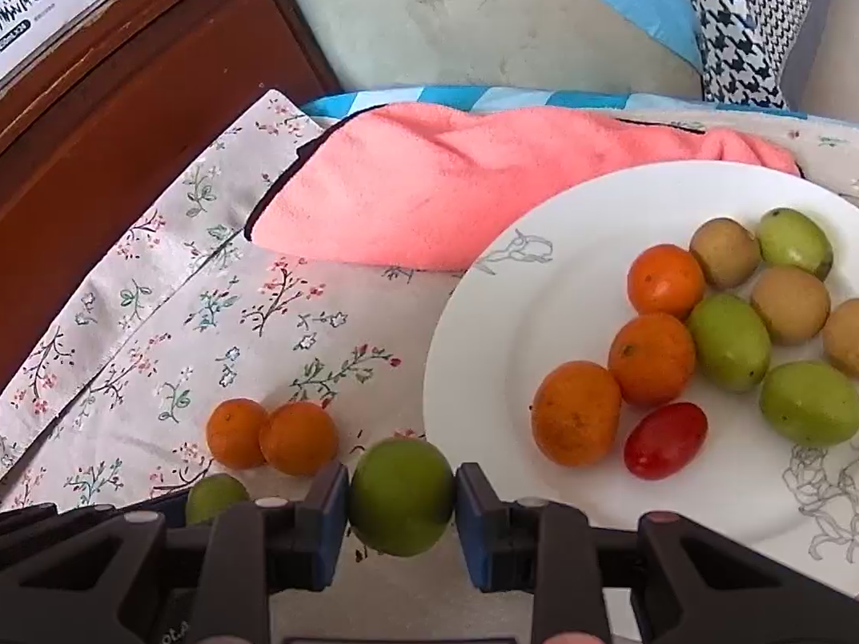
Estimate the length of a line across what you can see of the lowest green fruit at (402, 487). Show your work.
Actual size ≈ 2.7 cm
Edges: (394, 555), (409, 439)
Apparent size = √((409 − 394)² + (555 − 439)²) = 117 px
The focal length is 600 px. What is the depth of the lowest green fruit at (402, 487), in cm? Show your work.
Depth = focal length × actual size / apparent size = 600 × 2.7 / 117 = 13.8 cm
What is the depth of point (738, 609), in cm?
5.8
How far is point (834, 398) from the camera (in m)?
0.145
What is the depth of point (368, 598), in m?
0.197
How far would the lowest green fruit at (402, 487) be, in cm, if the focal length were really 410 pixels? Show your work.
Depth = focal length × actual size / apparent size = 410 × 2.7 / 117 = 9.5 cm
